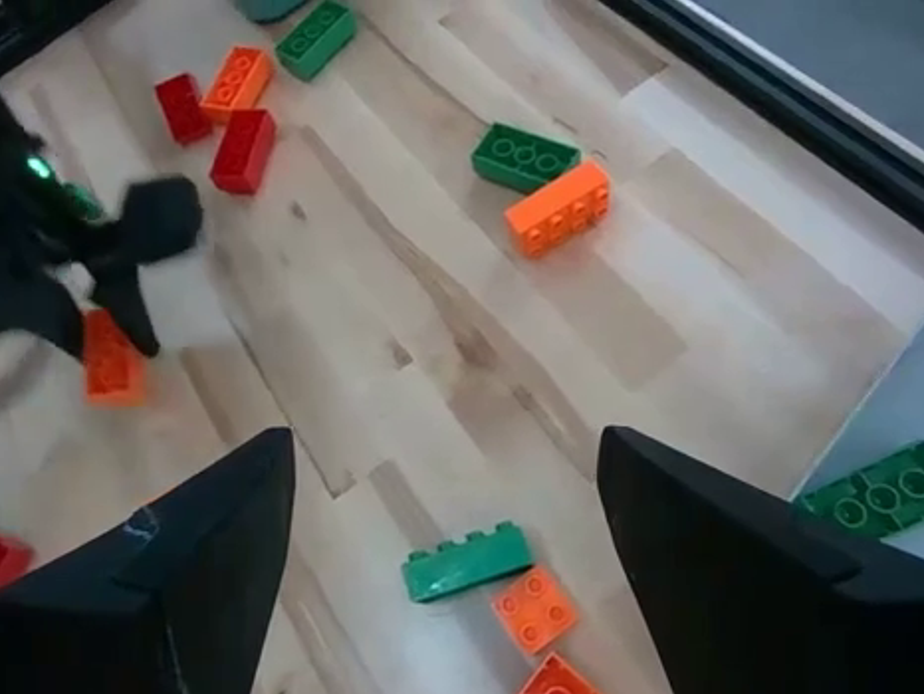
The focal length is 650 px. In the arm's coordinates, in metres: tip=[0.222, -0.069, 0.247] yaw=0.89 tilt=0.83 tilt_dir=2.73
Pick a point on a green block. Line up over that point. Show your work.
Green block: pixel (464, 564)
Going straight down, the gripper lands at: (563, 584)
Error right in the picture ≈ -0.045 m
Error up in the picture ≈ 0.008 m
Picture right, in the arm's axes = (cos(yaw), sin(yaw)) = (cos(0.89), sin(0.89)) = (0.629, 0.777)
Picture up, in the arm's axes = (-sin(yaw), cos(yaw)) = (-0.777, 0.629)
Move = error right × picture right + error up × picture up = -0.045 × (0.629, 0.777) + 0.008 × (-0.777, 0.629) = (-0.035, -0.030) m
Goal = tip + move = (0.222, -0.069) + (-0.035, -0.030) = (0.187, -0.099) m
Length of the move = √((-0.035)² + (-0.030)²) = 0.046 m
Already lined up (within 0.02 m)? 0.046 ≥ 0.02, so no
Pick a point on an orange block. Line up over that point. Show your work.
Orange block: pixel (560, 209)
Going straight down, the gripper lands at: (563, 584)
Error right in the picture ≈ 0.022 m
Error up in the picture ≈ 0.208 m
Picture right, in the arm's axes = (cos(yaw), sin(yaw)) = (cos(0.89), sin(0.89)) = (0.629, 0.777)
Picture up, in the arm's axes = (-sin(yaw), cos(yaw)) = (-0.777, 0.629)
Move = error right × picture right + error up × picture up = 0.022 × (0.629, 0.777) + 0.208 × (-0.777, 0.629) = (-0.148, 0.148) m
Goal = tip + move = (0.222, -0.069) + (-0.148, 0.148) = (0.074, 0.079) m
Length of the move = √((-0.148)² + 0.148²) = 0.209 m
Already lined up (within 0.02 m)? 0.209 ≥ 0.02, so no
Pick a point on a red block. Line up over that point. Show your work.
Red block: pixel (248, 143)
Going straight down, the gripper lands at: (563, 584)
Error right in the picture ≈ -0.197 m
Error up in the picture ≈ 0.314 m
Picture right, in the arm's axes = (cos(yaw), sin(yaw)) = (cos(0.89), sin(0.89)) = (0.629, 0.777)
Picture up, in the arm's axes = (-sin(yaw), cos(yaw)) = (-0.777, 0.629)
Move = error right × picture right + error up × picture up = -0.197 × (0.629, 0.777) + 0.314 × (-0.777, 0.629) = (-0.368, 0.044) m
Goal = tip + move = (0.222, -0.069) + (-0.368, 0.044) = (-0.146, -0.025) m
Length of the move = √((-0.368)² + 0.044²) = 0.371 m
Already lined up (within 0.02 m)? 0.371 ≥ 0.02, so no
